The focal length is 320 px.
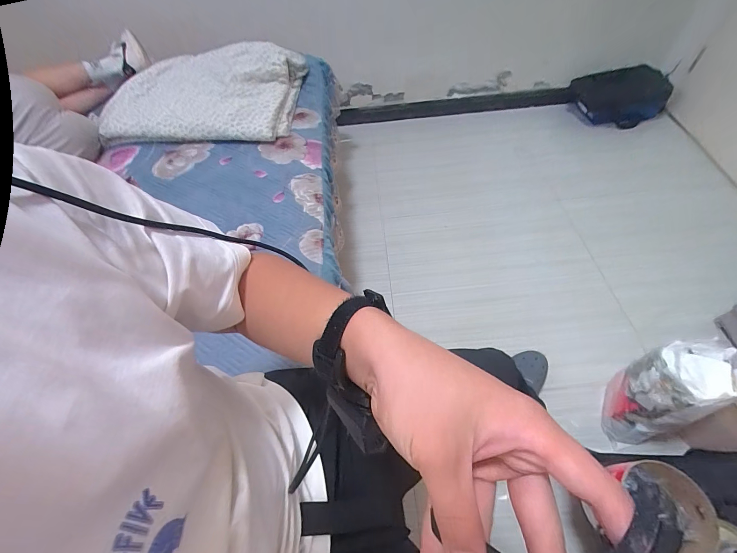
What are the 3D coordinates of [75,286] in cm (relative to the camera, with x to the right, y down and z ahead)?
(-17.0, 0.6, 18.8)

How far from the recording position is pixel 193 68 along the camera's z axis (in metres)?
1.04

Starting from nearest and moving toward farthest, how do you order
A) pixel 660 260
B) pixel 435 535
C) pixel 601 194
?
pixel 435 535
pixel 660 260
pixel 601 194

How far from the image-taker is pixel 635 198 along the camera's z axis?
127.4 cm

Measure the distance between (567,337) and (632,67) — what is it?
118.1 cm

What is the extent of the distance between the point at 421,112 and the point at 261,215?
1136 mm

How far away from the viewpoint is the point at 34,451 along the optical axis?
0.469ft

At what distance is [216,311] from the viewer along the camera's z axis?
28.8 centimetres

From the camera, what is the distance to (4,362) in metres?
0.15

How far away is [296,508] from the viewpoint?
1.120 ft

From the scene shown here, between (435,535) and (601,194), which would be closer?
(435,535)

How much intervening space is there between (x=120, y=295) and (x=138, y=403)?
0.07 meters

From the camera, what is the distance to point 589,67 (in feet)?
4.57

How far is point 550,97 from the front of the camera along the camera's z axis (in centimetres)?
148.5

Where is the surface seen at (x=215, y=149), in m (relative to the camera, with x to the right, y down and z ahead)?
(-0.433, -0.359, 0.920)

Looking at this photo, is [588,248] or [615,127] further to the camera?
[615,127]

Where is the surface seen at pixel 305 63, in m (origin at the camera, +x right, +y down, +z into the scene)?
(-0.224, -0.759, 1.155)

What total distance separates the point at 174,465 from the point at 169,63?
4.395ft

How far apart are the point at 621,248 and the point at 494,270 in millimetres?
447

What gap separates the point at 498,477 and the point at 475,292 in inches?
42.58

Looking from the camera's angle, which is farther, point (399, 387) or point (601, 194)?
point (601, 194)

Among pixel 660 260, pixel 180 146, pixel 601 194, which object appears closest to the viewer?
pixel 180 146

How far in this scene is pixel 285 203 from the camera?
0.81m
